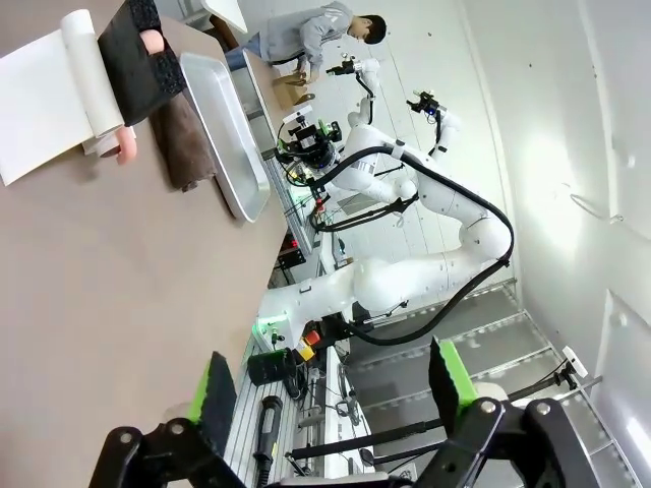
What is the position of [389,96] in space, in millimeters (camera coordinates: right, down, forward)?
(590, -1744, 3534)

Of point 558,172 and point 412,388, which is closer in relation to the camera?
point 558,172

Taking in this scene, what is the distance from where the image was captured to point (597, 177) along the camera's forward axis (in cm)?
195.0

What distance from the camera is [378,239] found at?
4.05 m

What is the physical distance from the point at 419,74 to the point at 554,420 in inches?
155.44

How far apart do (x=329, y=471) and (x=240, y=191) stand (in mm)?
711

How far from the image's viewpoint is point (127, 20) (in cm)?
18.0

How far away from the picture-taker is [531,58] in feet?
7.19

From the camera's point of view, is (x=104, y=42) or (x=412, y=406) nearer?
(x=104, y=42)

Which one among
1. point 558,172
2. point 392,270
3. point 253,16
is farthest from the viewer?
point 253,16

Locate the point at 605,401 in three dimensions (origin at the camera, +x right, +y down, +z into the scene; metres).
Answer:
(2.369, 1.197, 2.397)

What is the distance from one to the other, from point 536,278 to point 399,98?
2.42 m

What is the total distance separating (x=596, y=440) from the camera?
7.793ft

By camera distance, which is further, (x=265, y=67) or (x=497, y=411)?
(x=265, y=67)

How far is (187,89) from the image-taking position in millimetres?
558

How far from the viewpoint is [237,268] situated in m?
0.63

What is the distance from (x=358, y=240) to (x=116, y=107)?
12.683 feet

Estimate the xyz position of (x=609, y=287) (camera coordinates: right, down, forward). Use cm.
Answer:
(201.6, 17.6, 213.5)

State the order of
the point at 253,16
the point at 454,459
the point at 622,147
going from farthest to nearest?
the point at 253,16 → the point at 622,147 → the point at 454,459

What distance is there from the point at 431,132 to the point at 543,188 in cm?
136.4

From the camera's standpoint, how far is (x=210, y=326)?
47.8cm

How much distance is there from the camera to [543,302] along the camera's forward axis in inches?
137.53

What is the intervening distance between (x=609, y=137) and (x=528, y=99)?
1041 millimetres
